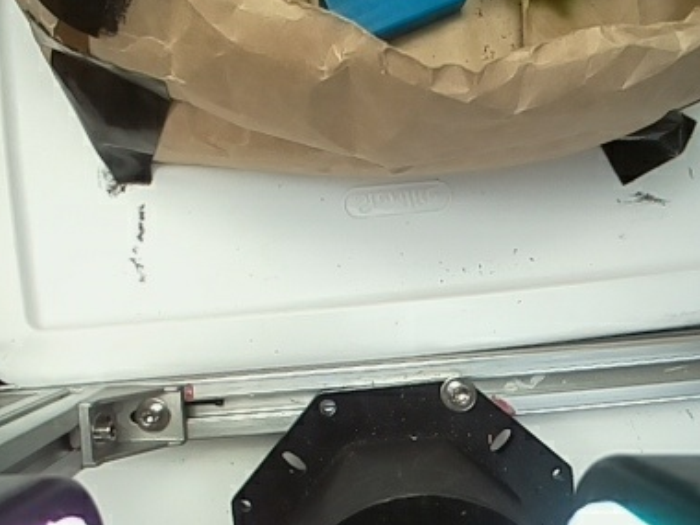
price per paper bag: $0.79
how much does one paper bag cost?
one paper bag costs $0.79.

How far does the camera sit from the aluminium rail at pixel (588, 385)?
279 mm.

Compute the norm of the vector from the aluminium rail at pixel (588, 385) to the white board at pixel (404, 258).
102 mm.

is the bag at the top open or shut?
open

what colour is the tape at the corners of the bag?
the tape is black.

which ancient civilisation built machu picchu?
the inca

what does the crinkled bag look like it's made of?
it looks like it's made of paper.

